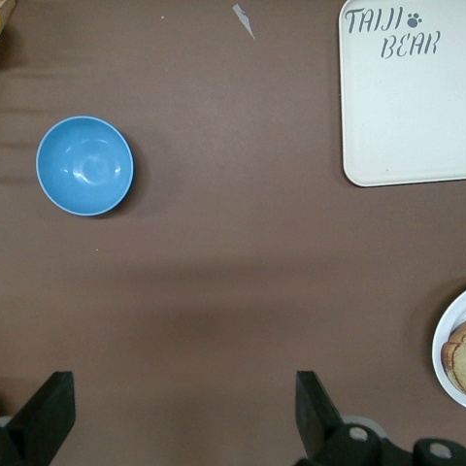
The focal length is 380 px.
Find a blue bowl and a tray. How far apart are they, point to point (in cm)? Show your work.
Blue bowl: at (84, 160), depth ≈ 55.3 cm
Tray: at (430, 65), depth ≈ 53.2 cm
Gap across the image ≈ 51.6 cm
Depth gap = 55.3 - 53.2 = 2.1 cm
Distance = √(gap across the image² + depth gap²) = √(51.6² + 2.1²) = 51.6 cm
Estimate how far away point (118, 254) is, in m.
0.580
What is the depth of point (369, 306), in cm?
58.1
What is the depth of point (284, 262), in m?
0.575
